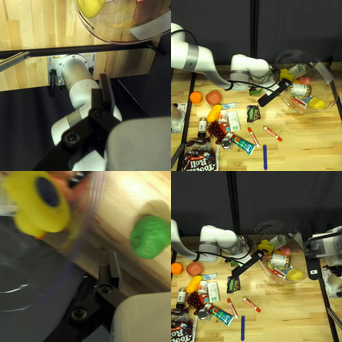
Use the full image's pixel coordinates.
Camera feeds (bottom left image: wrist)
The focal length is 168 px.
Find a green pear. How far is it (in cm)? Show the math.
Location: (153, 237)
Opposite edges: (144, 258), (163, 219)
Span in pixels = √((163 − 144)² + (258 − 219)²) = 43 px
True span ≈ 7.1 cm
Depth = focal length × true span / span in pixels = 168 × 7.1 / 43 = 27.7 cm
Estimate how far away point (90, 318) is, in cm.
9.3
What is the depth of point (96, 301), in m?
0.101
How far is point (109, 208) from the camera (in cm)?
32.3
